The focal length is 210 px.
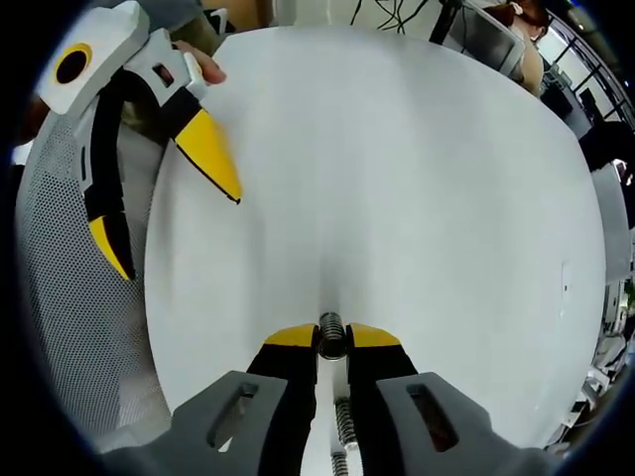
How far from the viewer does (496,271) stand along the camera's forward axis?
0.163 m

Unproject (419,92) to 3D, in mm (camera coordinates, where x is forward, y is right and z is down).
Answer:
(204, 120, -181)

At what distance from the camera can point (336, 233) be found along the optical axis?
16.4 centimetres

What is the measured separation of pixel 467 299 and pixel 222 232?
8.96 inches

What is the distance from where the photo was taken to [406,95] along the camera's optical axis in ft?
0.659

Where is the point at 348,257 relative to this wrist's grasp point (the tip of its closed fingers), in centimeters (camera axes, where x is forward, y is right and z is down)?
(3.5, 1.4, -4.4)

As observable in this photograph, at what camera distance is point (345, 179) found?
0.173 metres

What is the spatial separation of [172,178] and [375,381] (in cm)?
23.4

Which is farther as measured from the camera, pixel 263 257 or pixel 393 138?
pixel 393 138

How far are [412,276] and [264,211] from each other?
13.2cm

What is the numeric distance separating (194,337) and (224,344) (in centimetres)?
3.1

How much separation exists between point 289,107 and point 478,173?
220 millimetres

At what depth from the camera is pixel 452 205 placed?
0.174 metres

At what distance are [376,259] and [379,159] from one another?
9.1 centimetres

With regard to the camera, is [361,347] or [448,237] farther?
[448,237]

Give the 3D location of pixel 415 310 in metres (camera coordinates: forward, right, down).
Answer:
(0.154, 0.074, 0.064)

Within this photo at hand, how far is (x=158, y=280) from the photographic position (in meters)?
0.149

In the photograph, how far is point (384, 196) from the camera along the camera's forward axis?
0.563ft

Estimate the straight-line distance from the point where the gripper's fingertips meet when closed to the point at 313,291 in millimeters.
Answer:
37

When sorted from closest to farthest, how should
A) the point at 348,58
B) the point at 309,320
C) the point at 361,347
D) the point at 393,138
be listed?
1. the point at 361,347
2. the point at 309,320
3. the point at 393,138
4. the point at 348,58

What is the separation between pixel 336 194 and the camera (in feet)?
0.559

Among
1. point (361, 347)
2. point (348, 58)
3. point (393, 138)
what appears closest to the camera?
point (361, 347)

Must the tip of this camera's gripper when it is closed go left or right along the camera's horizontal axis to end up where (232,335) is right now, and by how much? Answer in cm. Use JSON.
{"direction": "left", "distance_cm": 7.9}

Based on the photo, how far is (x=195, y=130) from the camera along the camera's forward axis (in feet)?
0.253

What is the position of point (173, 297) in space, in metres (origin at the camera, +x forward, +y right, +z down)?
(0.146, -0.137, 0.058)

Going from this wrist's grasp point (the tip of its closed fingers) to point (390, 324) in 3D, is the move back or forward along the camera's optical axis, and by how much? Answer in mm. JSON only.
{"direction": "forward", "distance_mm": 25}

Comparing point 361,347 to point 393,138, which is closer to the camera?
point 361,347
